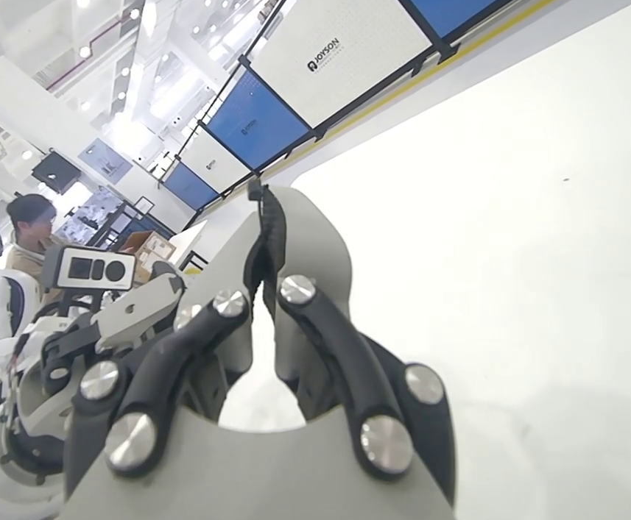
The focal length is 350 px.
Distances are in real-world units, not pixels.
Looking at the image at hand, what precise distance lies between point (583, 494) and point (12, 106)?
612.2cm

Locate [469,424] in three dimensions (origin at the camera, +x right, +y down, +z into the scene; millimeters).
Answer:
(87, 91, 221)

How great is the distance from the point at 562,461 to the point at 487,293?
105 mm

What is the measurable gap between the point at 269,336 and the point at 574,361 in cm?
30.2

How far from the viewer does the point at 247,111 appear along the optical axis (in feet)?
10.67

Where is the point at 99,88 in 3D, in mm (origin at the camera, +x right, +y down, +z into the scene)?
(-4740, -3803, 6234)

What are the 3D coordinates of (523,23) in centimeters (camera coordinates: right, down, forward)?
(110.0, -127.5, 176.9)

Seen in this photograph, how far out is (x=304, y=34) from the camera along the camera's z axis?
7.840ft

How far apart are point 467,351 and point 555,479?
0.07 metres

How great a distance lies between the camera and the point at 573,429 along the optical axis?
18.9 cm

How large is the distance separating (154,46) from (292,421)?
8.43 m

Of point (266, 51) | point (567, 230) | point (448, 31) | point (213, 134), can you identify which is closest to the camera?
point (567, 230)

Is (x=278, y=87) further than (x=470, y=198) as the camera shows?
Yes

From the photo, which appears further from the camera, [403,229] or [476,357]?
[403,229]

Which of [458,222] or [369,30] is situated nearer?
[458,222]

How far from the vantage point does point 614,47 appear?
310mm

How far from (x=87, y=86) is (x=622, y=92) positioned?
8.54 m

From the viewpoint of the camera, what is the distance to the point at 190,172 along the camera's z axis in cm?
447.1

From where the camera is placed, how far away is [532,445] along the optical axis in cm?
19.6

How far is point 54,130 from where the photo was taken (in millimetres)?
4105

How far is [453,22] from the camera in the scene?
2058 millimetres

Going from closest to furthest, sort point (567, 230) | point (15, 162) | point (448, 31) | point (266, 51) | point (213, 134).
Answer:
point (567, 230) < point (448, 31) < point (266, 51) < point (213, 134) < point (15, 162)

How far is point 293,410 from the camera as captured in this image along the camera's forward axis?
1.066ft
